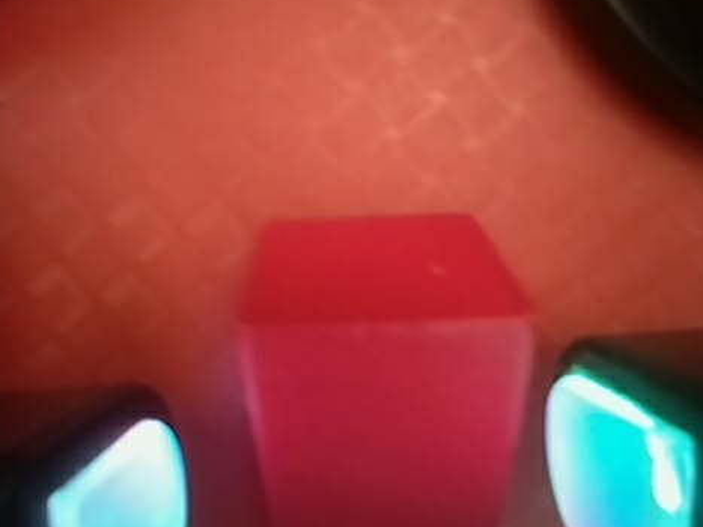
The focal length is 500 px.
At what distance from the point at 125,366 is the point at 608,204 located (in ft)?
0.241

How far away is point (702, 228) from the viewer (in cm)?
7.0

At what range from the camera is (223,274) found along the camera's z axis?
0.231 ft

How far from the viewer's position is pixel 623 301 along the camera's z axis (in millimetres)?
71

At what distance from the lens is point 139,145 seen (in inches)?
2.73

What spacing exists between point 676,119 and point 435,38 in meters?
0.038

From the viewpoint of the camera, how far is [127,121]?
6.9cm

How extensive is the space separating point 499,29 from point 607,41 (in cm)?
1.7

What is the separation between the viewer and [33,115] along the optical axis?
0.226ft

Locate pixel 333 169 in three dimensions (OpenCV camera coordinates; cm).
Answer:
(-0.3, -1.3, 7.0)

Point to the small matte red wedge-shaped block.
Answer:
[375, 380]

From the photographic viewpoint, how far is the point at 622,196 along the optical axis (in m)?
0.070

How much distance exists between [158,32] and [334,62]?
1.00 inches

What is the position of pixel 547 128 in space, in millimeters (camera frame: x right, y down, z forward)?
(28, -19, 70)

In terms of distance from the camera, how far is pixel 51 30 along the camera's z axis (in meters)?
0.068
